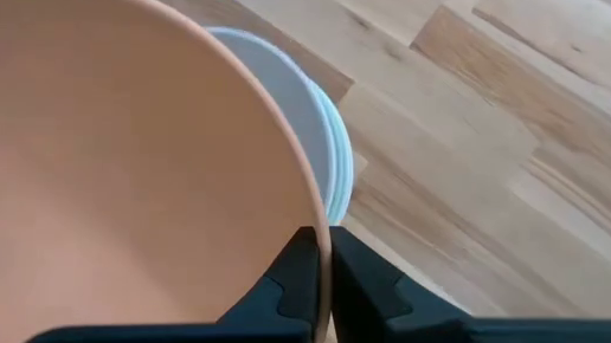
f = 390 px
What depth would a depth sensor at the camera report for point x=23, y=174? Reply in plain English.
Point x=23, y=174 sits about 0.126 meters away.
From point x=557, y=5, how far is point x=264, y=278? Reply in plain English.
Just about 0.312 meters.
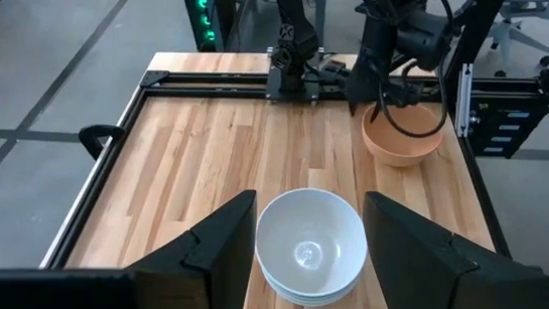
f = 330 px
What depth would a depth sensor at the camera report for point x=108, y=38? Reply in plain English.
Point x=108, y=38 sits about 2.717 meters away.
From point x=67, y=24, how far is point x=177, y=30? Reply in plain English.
Just about 1.023 meters.
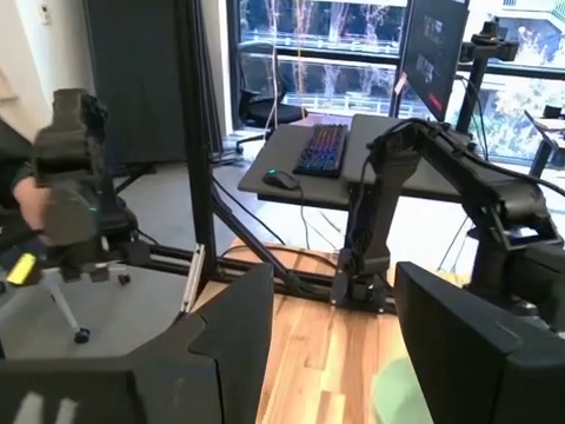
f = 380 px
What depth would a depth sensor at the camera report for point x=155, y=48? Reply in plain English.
Point x=155, y=48 sits about 3.117 meters away.
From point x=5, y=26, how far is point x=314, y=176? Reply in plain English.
Just about 2.500 meters.
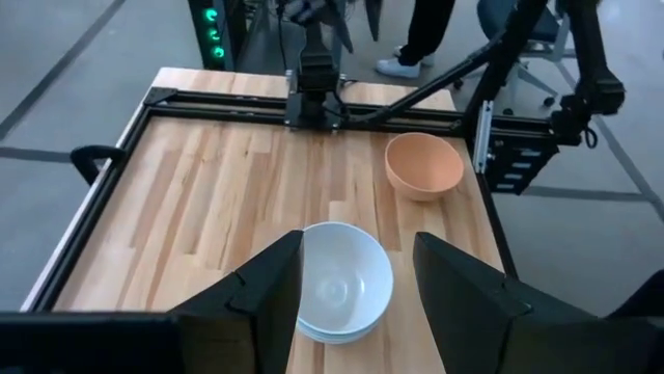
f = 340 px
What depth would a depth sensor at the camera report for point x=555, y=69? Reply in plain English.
Point x=555, y=69 sits about 2.782 meters away.
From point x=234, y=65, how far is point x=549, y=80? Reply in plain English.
Just about 2.411 meters.
